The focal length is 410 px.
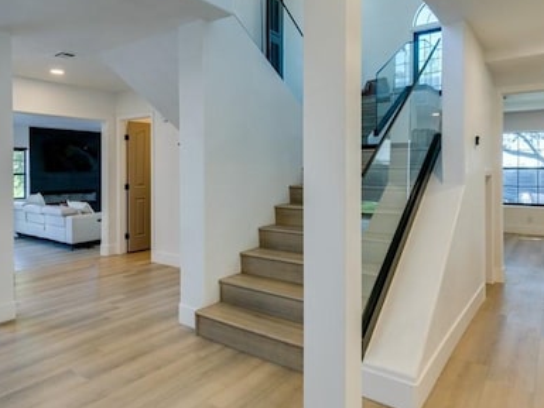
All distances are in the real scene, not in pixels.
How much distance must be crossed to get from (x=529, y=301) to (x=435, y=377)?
2.43 m

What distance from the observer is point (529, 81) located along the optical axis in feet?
16.8

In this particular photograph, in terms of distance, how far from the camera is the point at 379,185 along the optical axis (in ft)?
10.0

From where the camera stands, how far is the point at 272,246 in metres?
4.02

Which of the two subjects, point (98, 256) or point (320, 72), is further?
point (98, 256)

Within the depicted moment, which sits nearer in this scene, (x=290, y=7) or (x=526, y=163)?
(x=290, y=7)

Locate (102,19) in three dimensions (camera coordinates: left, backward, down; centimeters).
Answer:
(141, -317, -154)

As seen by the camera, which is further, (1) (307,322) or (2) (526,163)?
(2) (526,163)

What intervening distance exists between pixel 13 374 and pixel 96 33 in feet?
9.26

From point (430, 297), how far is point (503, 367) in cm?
77

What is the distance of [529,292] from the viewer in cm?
501

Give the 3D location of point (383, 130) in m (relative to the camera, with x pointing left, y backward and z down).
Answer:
(-0.89, -3.46, -0.61)

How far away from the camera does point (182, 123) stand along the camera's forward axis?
11.6 ft

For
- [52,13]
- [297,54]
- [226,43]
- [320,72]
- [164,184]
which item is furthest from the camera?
[164,184]

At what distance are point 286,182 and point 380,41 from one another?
4144mm

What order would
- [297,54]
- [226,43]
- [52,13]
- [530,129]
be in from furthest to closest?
1. [530,129]
2. [297,54]
3. [226,43]
4. [52,13]

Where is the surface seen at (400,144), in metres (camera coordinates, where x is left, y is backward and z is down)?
(-1.01, -3.41, -0.49)

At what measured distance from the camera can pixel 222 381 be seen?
2.72m

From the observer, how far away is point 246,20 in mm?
3964

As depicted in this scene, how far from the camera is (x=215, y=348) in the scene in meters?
3.21

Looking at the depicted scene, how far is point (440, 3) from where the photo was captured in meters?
3.12

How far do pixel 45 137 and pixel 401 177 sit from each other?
10.1 meters

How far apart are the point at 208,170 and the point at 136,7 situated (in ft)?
4.63
